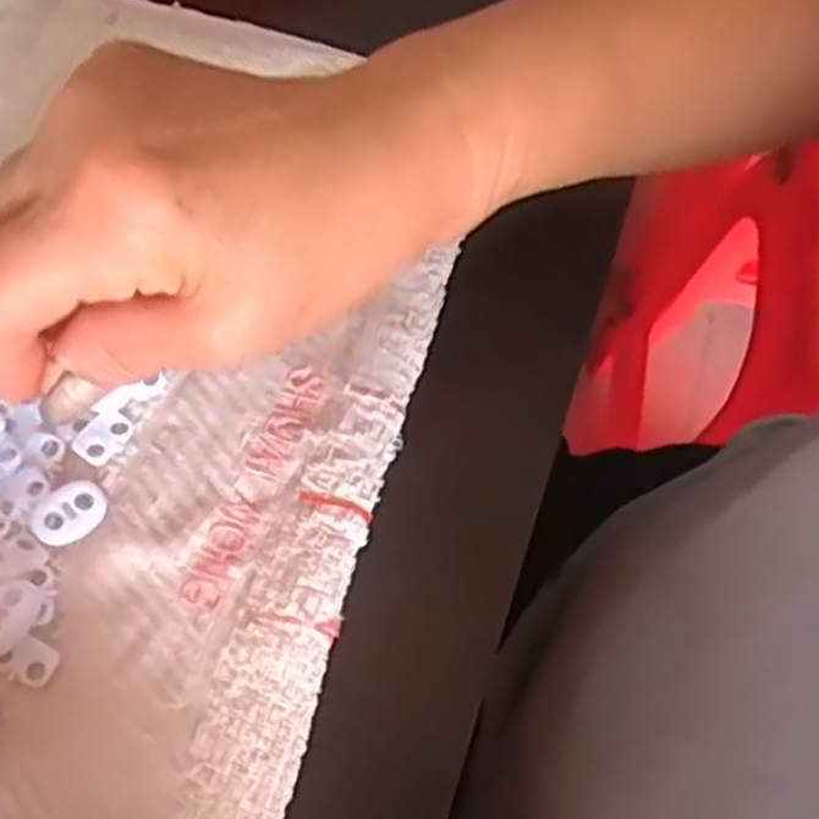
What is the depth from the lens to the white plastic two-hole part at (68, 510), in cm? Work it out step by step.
Edges: (36, 538), (102, 490)
Actual span across the view ≈ 2.4 cm
Span in pixels = sqrt((102 - 36)^2 + (538 - 490)^2) = 82 px
Focal length ≈ 970 px
Depth = focal length * actual span / span in pixels = 970 * 2.4 / 82 = 28.4 cm
